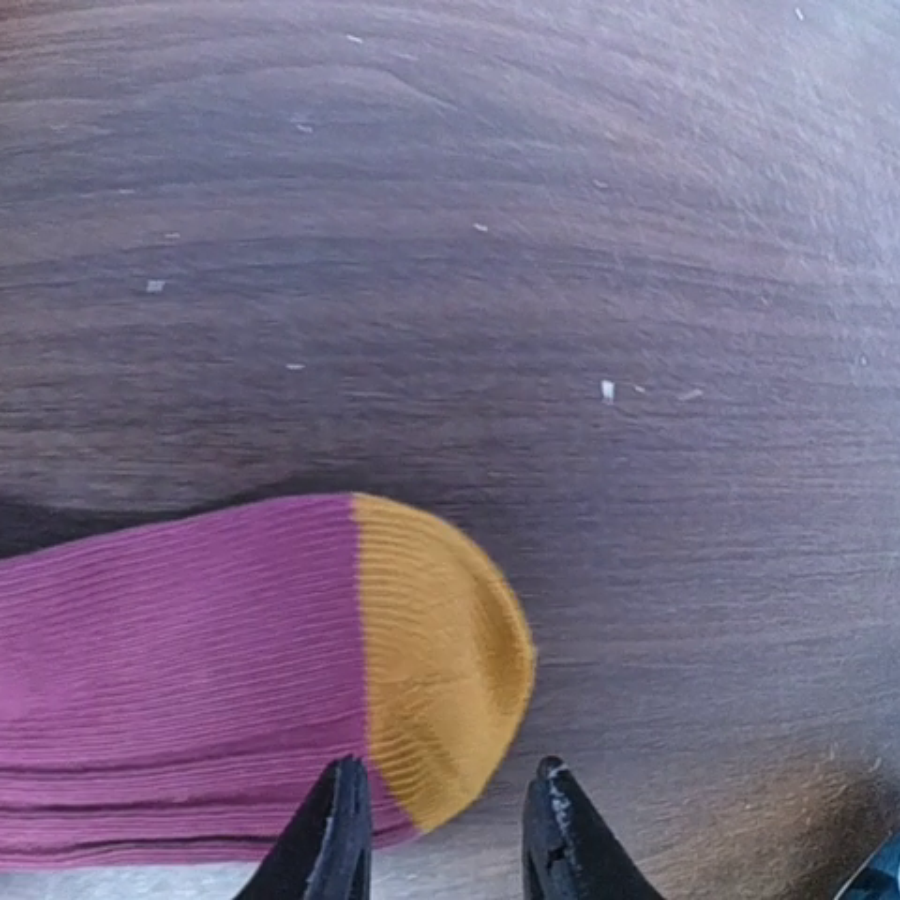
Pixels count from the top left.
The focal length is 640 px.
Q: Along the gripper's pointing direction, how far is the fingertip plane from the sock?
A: 0.016 meters
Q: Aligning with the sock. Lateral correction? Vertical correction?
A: left by 0.059 meters, up by 0.000 meters
